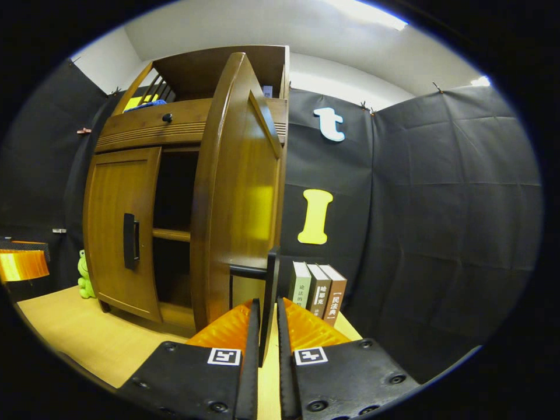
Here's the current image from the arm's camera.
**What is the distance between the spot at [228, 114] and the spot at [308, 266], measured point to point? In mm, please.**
551 mm

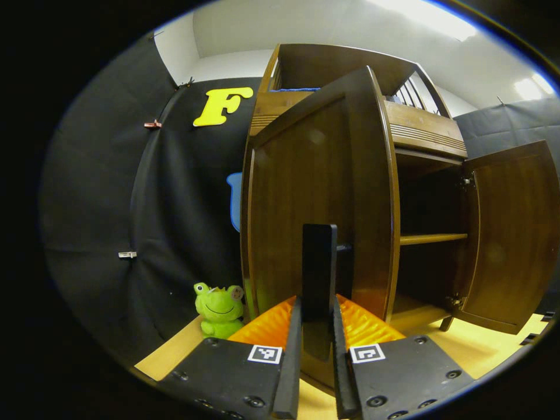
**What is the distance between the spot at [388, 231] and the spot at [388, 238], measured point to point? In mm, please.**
5 mm

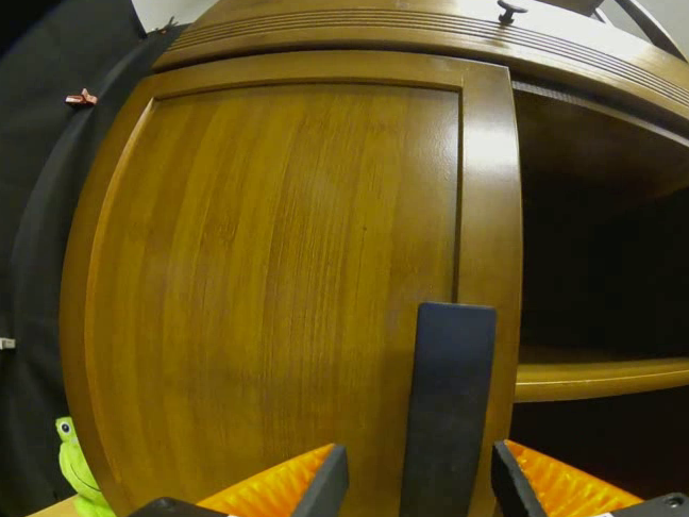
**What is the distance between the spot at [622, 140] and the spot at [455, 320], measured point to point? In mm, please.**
243 mm

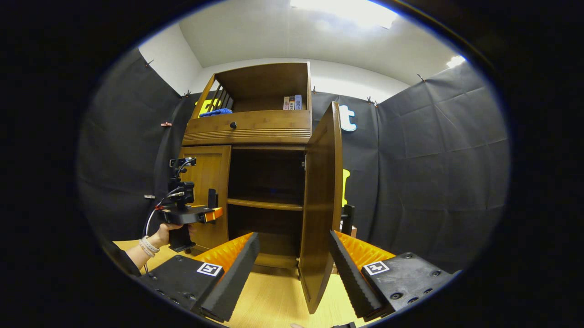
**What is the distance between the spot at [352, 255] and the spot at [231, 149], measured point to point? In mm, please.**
537 mm

